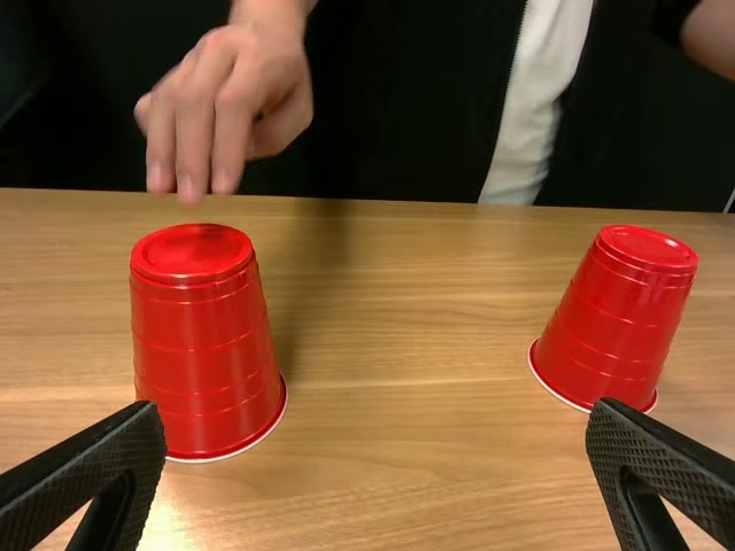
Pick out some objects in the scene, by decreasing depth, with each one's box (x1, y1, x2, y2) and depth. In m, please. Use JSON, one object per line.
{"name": "red plastic cup", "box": [528, 225, 698, 412], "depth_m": 0.307}
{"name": "red plastic cup", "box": [130, 224, 287, 463], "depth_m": 0.234}

